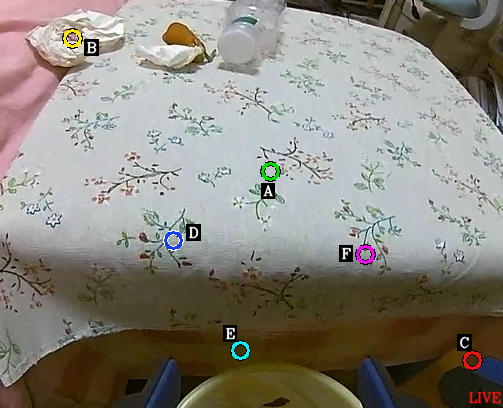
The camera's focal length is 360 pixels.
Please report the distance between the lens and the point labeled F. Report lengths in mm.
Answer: 209
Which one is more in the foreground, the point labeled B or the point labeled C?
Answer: point labeled B
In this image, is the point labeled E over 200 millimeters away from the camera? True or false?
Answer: true
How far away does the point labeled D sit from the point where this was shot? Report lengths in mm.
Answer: 192
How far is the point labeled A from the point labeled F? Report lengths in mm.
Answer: 83
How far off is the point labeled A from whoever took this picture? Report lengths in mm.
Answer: 242
